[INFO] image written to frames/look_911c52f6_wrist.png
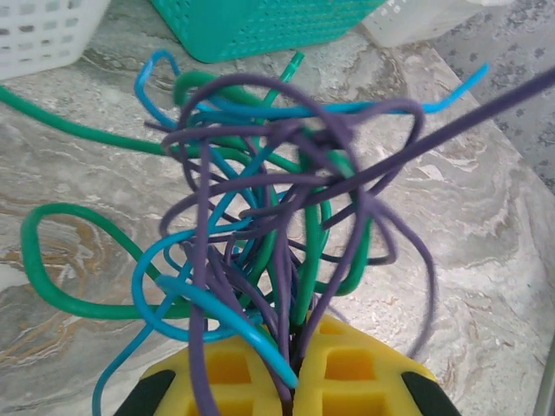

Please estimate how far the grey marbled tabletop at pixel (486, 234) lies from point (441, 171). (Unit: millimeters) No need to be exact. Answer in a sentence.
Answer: As the crow flies, the grey marbled tabletop at pixel (486, 234) to point (441, 171) is 81 millimetres.
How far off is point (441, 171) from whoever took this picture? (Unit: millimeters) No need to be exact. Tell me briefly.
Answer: The distance from the camera to point (441, 171) is 370 millimetres.
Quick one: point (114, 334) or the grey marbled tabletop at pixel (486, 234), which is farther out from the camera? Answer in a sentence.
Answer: From the camera's viewpoint, the farther of the grey marbled tabletop at pixel (486, 234) and point (114, 334) is the grey marbled tabletop at pixel (486, 234).
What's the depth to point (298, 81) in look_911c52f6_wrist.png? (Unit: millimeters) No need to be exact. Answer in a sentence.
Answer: In camera coordinates, point (298, 81) in look_911c52f6_wrist.png has a depth of 317 millimetres.
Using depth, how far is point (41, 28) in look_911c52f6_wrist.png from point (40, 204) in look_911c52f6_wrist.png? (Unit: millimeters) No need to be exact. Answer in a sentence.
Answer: Between point (41, 28) in look_911c52f6_wrist.png and point (40, 204) in look_911c52f6_wrist.png, the distance is 85 millimetres.
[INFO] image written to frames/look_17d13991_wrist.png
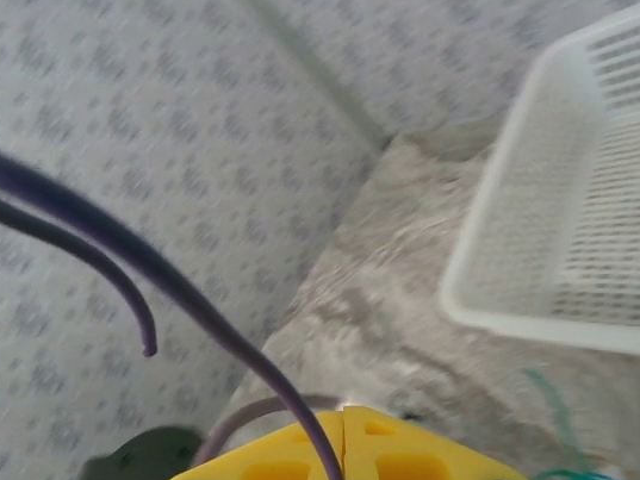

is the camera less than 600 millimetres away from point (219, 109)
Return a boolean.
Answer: False
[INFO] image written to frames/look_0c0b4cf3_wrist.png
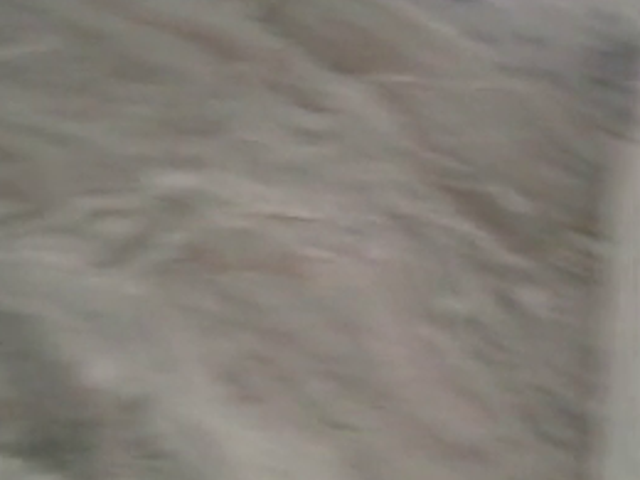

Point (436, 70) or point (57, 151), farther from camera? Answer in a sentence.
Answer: Between point (436, 70) and point (57, 151), the one lying at greater depth is point (436, 70).
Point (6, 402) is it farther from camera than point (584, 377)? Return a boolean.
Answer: False
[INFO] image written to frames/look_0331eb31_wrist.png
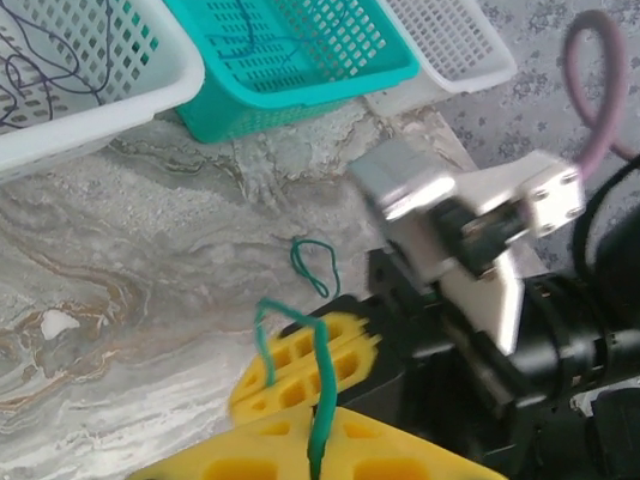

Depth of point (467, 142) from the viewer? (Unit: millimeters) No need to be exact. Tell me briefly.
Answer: From the lens, point (467, 142) is about 758 millimetres away.
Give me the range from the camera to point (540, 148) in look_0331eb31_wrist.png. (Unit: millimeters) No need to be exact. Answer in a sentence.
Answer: Relative to the camera, point (540, 148) in look_0331eb31_wrist.png sits at a depth of 692 millimetres.
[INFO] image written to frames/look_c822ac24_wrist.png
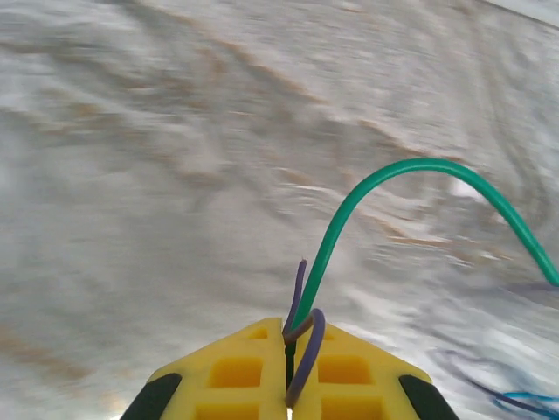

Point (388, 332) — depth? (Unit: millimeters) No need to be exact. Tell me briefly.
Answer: Point (388, 332) appears at a camera distance of 154 millimetres.
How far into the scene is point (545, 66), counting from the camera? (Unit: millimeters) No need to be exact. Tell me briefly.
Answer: Point (545, 66) is at a depth of 194 millimetres.
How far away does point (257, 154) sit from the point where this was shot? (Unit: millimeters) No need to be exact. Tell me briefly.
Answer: From the lens, point (257, 154) is about 139 millimetres away.
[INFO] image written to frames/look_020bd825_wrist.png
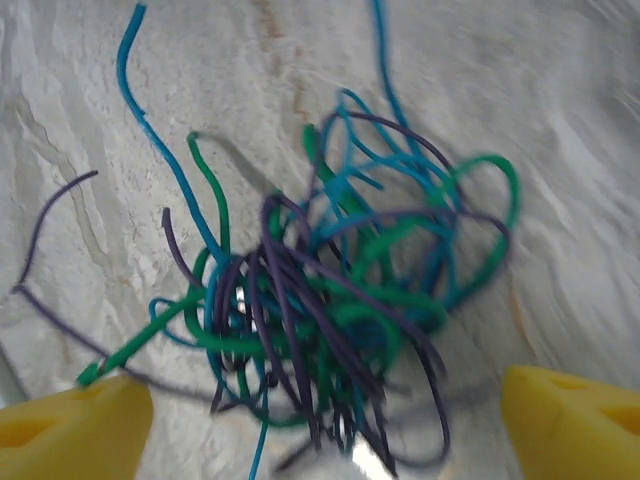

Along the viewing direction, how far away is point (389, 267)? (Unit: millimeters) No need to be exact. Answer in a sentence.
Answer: As far as I can tell, point (389, 267) is 128 millimetres from the camera.
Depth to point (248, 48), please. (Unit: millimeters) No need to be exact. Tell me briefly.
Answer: The camera sees point (248, 48) at a depth of 155 millimetres.
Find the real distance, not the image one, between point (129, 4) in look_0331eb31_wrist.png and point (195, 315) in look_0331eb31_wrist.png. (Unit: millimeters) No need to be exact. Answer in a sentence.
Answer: The distance separating point (129, 4) in look_0331eb31_wrist.png and point (195, 315) in look_0331eb31_wrist.png is roughly 219 millimetres.
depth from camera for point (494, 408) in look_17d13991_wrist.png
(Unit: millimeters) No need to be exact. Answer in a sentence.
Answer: Point (494, 408) in look_17d13991_wrist.png appears at a camera distance of 407 millimetres.
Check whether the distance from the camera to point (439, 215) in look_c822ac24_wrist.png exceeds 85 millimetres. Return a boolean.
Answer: True
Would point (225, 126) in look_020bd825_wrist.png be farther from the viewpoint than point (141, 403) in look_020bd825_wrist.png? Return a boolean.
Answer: True
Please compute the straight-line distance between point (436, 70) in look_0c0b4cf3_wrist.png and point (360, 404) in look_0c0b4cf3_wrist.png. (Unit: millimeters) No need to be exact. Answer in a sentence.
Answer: As the crow flies, point (436, 70) in look_0c0b4cf3_wrist.png to point (360, 404) in look_0c0b4cf3_wrist.png is 244 millimetres.
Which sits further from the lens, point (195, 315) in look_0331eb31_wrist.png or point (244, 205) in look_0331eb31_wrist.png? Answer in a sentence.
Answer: For point (244, 205) in look_0331eb31_wrist.png versus point (195, 315) in look_0331eb31_wrist.png, the deeper object is point (244, 205) in look_0331eb31_wrist.png.
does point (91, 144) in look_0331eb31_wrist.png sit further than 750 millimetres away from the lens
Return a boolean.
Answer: False
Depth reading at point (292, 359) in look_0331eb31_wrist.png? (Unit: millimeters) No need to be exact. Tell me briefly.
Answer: Point (292, 359) in look_0331eb31_wrist.png is at a depth of 191 millimetres.
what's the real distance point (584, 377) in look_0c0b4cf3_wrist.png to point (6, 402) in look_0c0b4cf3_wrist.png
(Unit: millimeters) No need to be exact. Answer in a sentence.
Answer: Measured point to point, point (584, 377) in look_0c0b4cf3_wrist.png and point (6, 402) in look_0c0b4cf3_wrist.png are 291 millimetres apart.
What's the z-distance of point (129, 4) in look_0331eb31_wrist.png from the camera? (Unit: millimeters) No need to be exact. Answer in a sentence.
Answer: As far as I can tell, point (129, 4) in look_0331eb31_wrist.png is 314 millimetres from the camera.
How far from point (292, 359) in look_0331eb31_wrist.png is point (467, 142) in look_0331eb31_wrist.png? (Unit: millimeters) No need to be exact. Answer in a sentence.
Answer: In the real scene, point (467, 142) in look_0331eb31_wrist.png and point (292, 359) in look_0331eb31_wrist.png are separated by 652 millimetres, point to point.
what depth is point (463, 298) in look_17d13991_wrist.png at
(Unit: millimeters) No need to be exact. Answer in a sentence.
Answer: The z-distance from the camera to point (463, 298) in look_17d13991_wrist.png is 384 millimetres.
